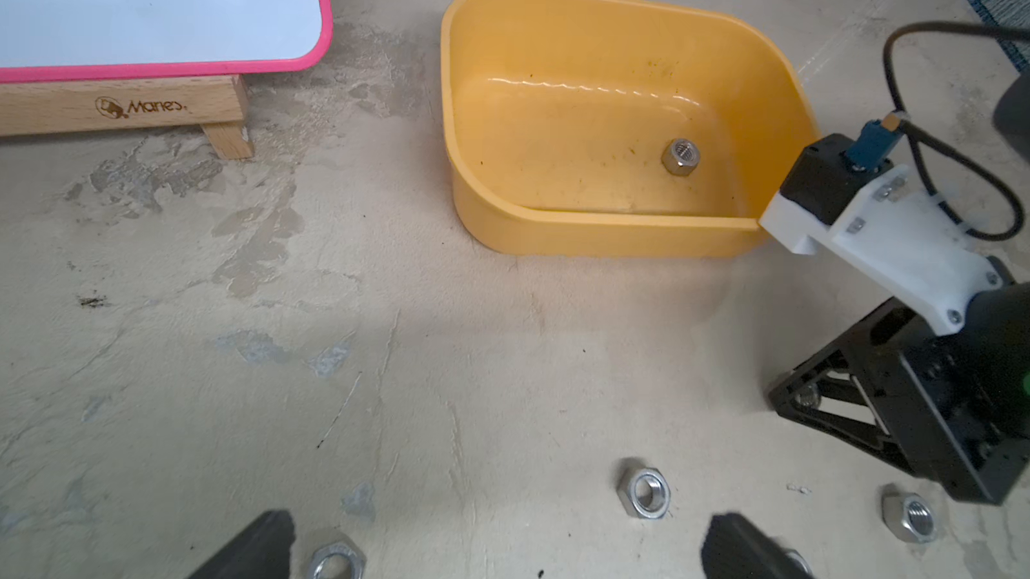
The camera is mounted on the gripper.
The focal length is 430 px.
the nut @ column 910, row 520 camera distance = 258 mm.
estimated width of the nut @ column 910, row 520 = 32 mm.
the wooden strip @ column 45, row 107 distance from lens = 196 mm.
